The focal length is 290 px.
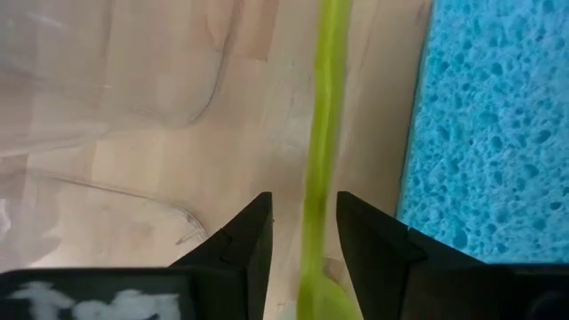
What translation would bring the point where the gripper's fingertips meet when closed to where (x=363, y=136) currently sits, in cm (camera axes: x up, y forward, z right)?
(2.7, 1.1, 2.3)

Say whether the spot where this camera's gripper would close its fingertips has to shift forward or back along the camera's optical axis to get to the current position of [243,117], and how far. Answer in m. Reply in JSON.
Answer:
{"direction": "forward", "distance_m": 0.022}

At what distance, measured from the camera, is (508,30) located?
9.8cm

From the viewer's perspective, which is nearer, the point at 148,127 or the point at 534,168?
the point at 534,168

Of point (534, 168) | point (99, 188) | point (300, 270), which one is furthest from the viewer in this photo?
point (99, 188)

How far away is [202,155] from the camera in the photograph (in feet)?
0.45

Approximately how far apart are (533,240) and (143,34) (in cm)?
18.4

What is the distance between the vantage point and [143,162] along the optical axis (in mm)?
145

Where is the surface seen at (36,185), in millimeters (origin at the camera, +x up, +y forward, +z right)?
(-16, 164, -142)

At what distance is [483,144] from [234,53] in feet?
0.35

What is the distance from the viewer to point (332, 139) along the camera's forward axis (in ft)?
0.40

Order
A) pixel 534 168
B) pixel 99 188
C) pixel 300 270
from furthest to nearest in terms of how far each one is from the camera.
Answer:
pixel 99 188, pixel 300 270, pixel 534 168

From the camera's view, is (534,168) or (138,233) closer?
(534,168)

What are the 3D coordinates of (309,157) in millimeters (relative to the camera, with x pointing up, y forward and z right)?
(0, 126, 12)

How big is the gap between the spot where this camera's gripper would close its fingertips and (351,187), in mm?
24

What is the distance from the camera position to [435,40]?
0.343 ft

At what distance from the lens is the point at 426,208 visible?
10.7 centimetres

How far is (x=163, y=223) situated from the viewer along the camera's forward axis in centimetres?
14.6

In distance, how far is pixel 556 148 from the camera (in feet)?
0.32

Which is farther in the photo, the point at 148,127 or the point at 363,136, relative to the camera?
the point at 148,127

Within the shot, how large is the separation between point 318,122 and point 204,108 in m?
0.05

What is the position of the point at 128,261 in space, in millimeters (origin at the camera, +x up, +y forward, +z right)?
(-56, 153, -83)

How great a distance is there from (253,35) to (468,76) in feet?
0.28

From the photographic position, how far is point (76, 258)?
0.16 m

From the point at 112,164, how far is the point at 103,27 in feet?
0.23

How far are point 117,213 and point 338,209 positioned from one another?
11.8cm

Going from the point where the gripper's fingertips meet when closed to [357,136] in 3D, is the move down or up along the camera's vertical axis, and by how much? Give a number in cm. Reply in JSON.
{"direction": "up", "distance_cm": 2.7}
